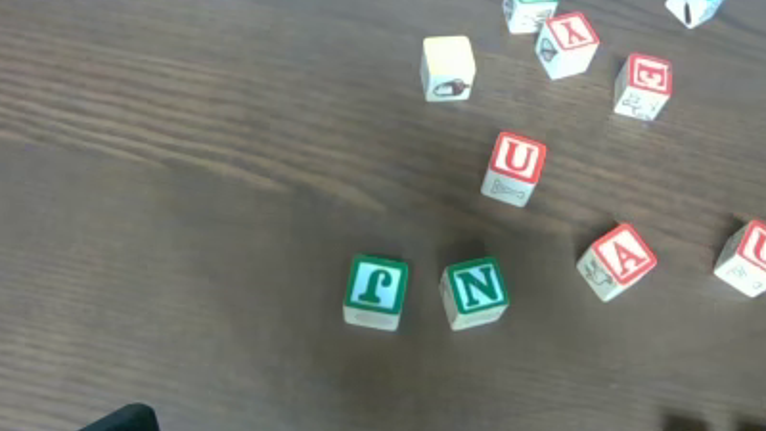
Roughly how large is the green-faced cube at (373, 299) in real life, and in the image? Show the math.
True size ~ 3.6 cm
Opposite edges: (369, 325), (381, 259)
Apparent size = sqrt((381 - 369)**2 + (325 - 259)**2) = 67 px
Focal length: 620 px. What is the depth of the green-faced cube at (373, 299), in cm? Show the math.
Depth = focal length * true size / apparent size = 620 * 3.6 / 67 = 33.3 cm
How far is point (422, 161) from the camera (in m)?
0.40
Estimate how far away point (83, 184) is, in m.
0.36
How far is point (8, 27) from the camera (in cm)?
40.6
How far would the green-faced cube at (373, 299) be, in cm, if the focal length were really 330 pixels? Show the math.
Depth = focal length * true size / apparent size = 330 * 3.6 / 67 = 17.7 cm
